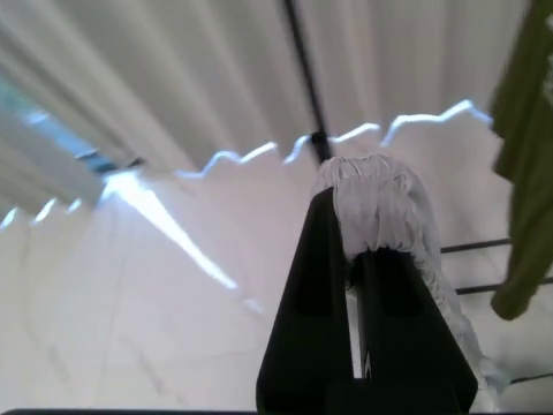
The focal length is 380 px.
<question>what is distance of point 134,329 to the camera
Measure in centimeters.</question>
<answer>140.5 centimeters</answer>
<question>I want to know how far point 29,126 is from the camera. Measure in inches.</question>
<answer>59.6 inches</answer>
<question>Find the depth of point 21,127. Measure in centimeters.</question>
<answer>148.8 centimeters</answer>
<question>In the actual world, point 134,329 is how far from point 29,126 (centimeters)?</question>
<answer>87.4 centimeters</answer>
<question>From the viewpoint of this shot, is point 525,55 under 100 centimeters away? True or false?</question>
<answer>true</answer>
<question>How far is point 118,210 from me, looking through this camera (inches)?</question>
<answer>67.5 inches</answer>
